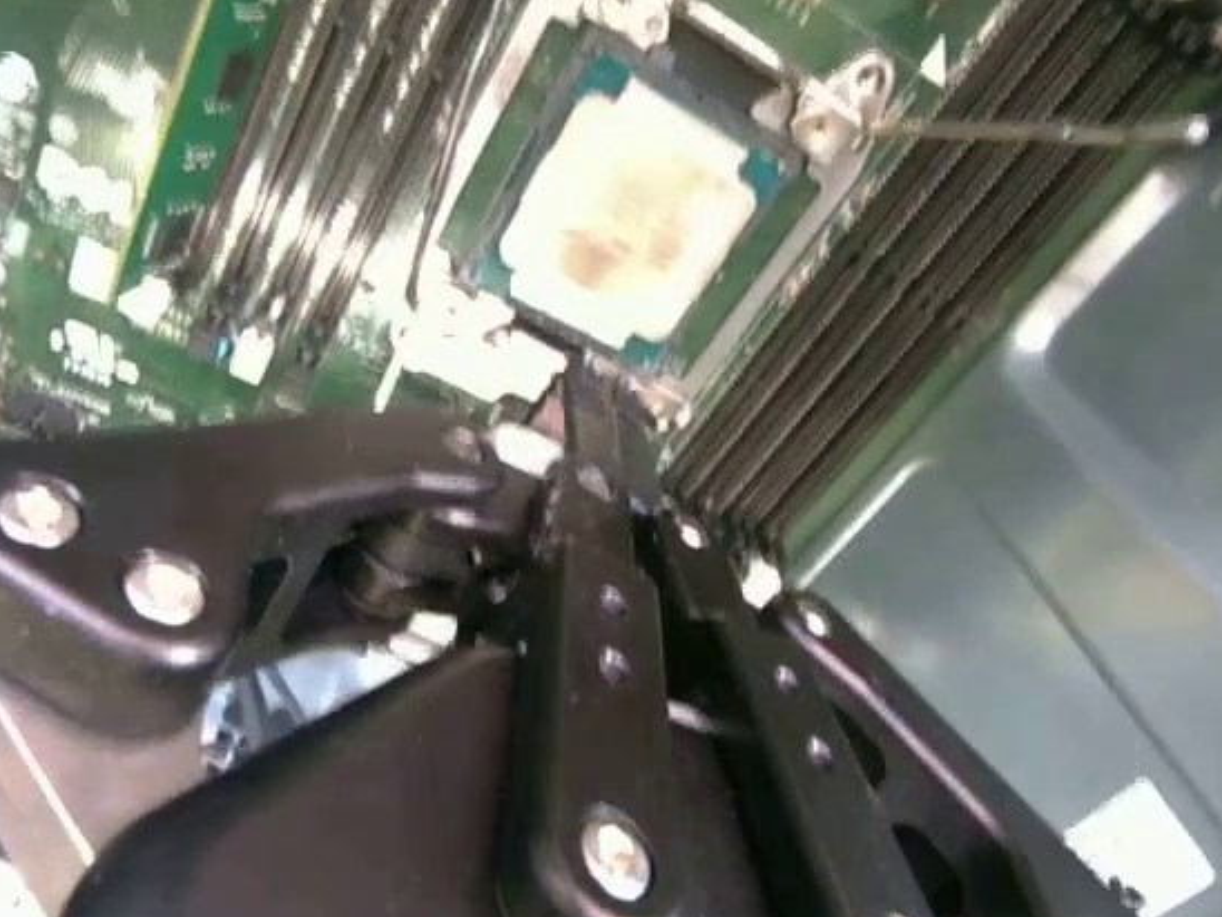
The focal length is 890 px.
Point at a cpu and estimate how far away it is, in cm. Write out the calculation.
Position in the image: (623, 195)
Opposite edges: (562, 317), (692, 116)
Apparent size = √((692 - 562)² + (317 - 116)²) = 239 px
Real size ≈ 4.8 cm
Distance = focal length × real size / apparent size = 890 × 4.8 / 239 = 17.9 cm
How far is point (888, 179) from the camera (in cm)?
18.4
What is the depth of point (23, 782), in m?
0.063
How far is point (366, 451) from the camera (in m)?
0.102
